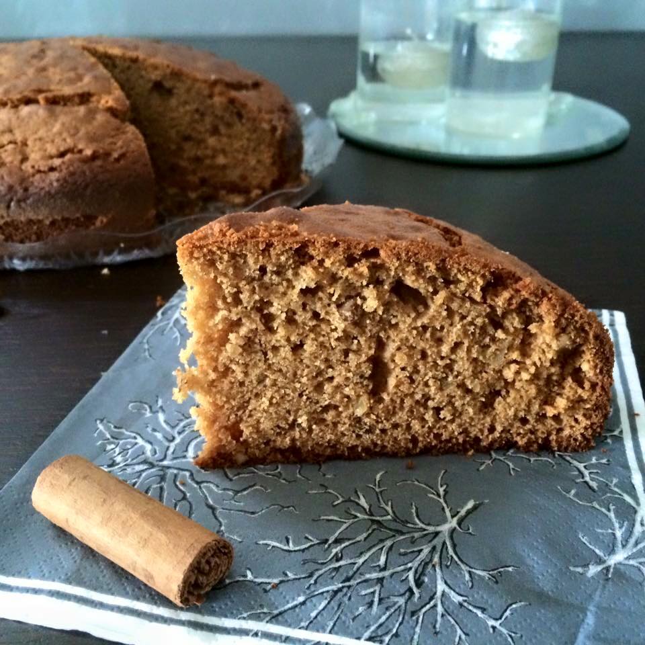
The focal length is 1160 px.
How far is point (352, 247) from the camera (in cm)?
28.2
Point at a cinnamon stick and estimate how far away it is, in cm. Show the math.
Position in the image: (132, 529)
Edges: (39, 475), (217, 580)
Size in pixels = sqrt((217 - 39)^2 + (580 - 475)^2) = 207 px
True size: about 4.6 cm
Distance from the camera = focal length * true size / size in pixels = 1160 * 4.6 / 207 = 25.8 cm
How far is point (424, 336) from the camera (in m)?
0.293
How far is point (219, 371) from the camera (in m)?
0.297
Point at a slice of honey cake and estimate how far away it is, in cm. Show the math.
Position in the image: (380, 341)
Edges: (185, 314), (609, 368)
Size in pixels = sqrt((609 - 185)^2 + (368 - 314)^2) = 427 px
True size: about 10.8 cm
Distance from the camera = focal length * true size / size in pixels = 1160 * 10.8 / 427 = 29.3 cm
